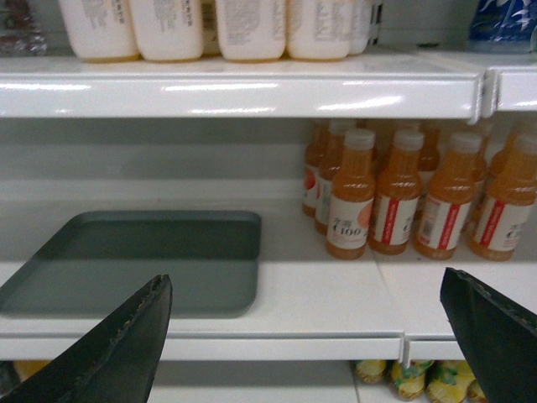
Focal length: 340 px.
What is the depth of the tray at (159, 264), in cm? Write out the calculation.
Actual span ≈ 35.0 cm
Endpoints: (24, 264), (257, 264)
Span in pixels = 257 - 24 = 233 px
Distance = focal length · actual span / span in pixels = 340 · 35.0 / 233 = 51.1 cm
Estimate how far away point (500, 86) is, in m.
0.256
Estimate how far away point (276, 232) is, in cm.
59.2
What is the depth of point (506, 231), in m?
0.496
